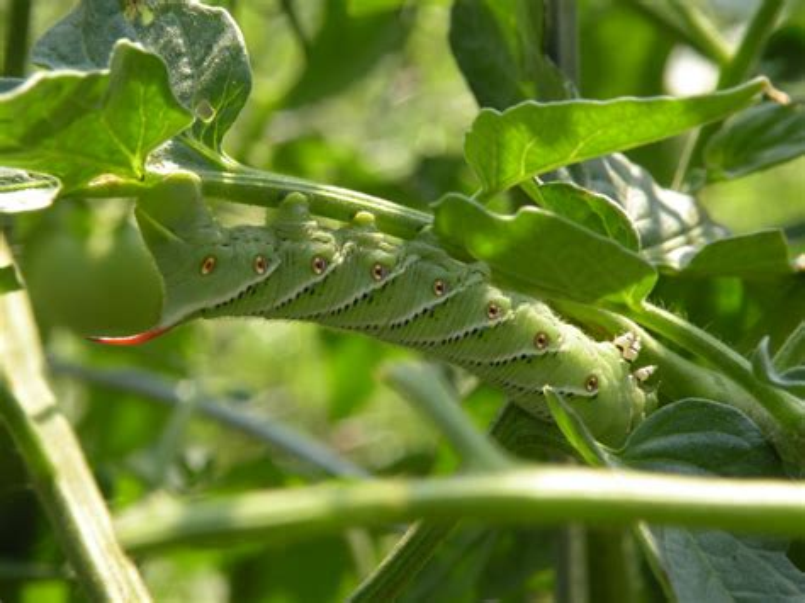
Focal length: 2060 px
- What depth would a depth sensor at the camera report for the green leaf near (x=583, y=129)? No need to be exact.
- About 281 mm from the camera.
